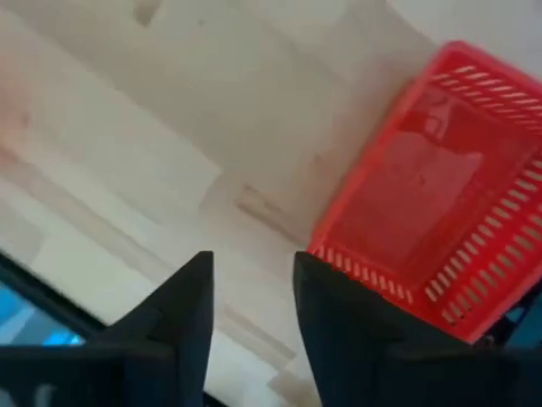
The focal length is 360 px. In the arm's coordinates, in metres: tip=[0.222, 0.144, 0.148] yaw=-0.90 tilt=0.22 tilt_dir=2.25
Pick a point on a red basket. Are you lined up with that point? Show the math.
Red basket: at (444, 187)
Spot straight below the gripper: (286, 148)
Offset right in the picture ≈ 0.109 m
Offset up in the picture ≈ -0.020 m
Picture right, in the arm's axes = (cos(yaw), sin(yaw)) = (cos(-0.90), sin(-0.90)) = (0.622, -0.783)
Picture up, in the arm's axes = (-sin(yaw), cos(yaw)) = (0.783, 0.622)
Move = offset right × picture right + offset up × picture up = 0.109 × (0.622, -0.783) + (-0.020) × (0.783, 0.622) = (0.052, -0.098) m
New position = tip + move = (0.222, 0.144) + (0.052, -0.098) = (0.274, 0.046) m
Length of the move = √(0.052² + (-0.098)²) = 0.111 m
Lined up (within 0.02 m)? 0.111 ≥ 0.02, so no
